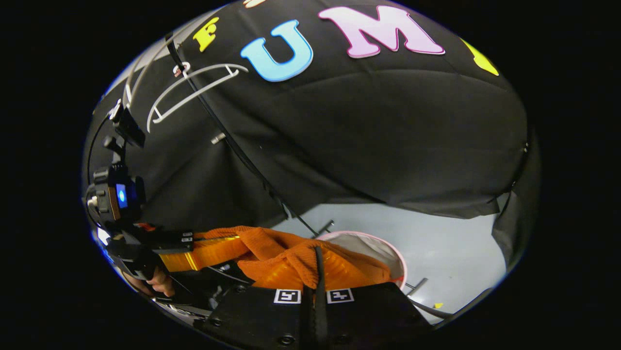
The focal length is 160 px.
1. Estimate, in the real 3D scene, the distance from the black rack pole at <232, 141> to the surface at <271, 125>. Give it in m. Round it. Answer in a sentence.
A string stretched from the black rack pole at <232, 141> to the surface at <271, 125> would measure 0.29 m.
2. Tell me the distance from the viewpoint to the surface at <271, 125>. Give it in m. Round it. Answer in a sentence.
Seen from the camera, the surface at <271, 125> lies at a depth of 0.76 m.
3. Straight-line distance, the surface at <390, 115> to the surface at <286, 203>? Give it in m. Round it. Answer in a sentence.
The vector from the surface at <390, 115> to the surface at <286, 203> has a length of 1.03 m.
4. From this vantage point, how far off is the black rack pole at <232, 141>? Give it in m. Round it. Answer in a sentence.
The camera is separated from the black rack pole at <232, 141> by 0.85 m.
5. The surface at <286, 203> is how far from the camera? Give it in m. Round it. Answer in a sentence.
The surface at <286, 203> lies at roughly 1.23 m from the camera.
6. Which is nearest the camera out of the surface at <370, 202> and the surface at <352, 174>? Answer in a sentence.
Of the surface at <352, 174> and the surface at <370, 202>, the one nearer the lens is the surface at <352, 174>.
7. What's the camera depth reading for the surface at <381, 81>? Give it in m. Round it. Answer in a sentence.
In camera coordinates, the surface at <381, 81> has a depth of 0.38 m.
